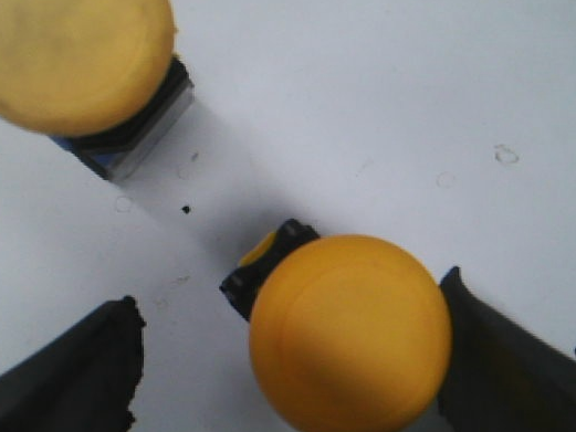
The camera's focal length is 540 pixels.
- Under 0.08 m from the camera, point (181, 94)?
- No
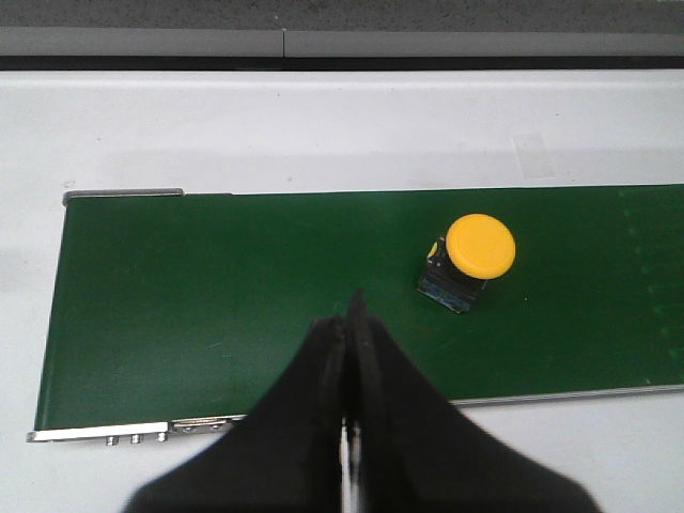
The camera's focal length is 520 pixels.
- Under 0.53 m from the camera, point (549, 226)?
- Yes
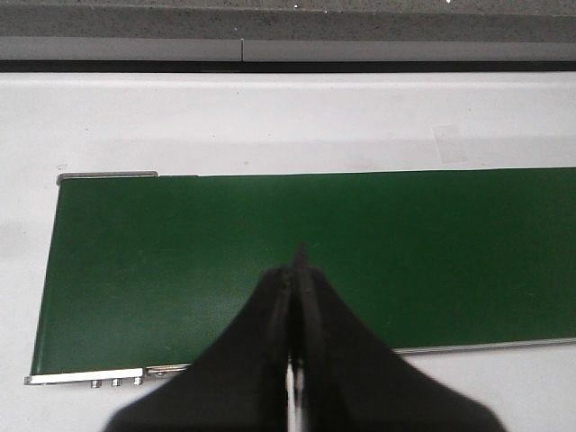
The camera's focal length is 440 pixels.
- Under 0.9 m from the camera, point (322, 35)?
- Yes
